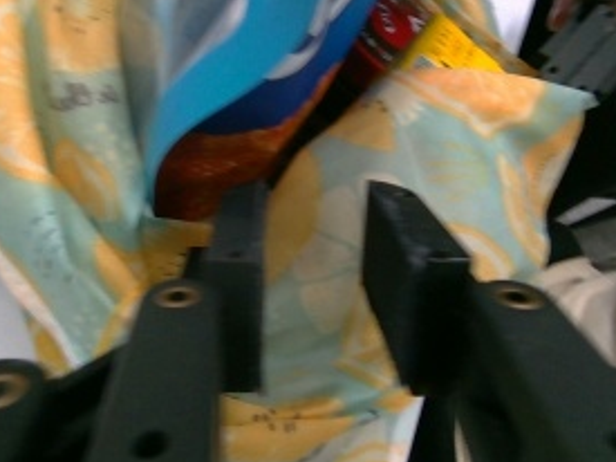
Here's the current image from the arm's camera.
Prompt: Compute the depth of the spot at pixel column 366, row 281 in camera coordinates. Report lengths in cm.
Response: 10.5 cm

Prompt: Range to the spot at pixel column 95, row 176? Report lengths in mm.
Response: 105 mm

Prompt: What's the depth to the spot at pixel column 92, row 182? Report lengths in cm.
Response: 10.5 cm

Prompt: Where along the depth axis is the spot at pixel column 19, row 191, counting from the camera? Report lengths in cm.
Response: 8.7 cm

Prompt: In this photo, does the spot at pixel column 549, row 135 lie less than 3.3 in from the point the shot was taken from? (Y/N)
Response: N

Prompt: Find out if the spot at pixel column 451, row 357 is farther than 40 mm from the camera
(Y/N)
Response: Y

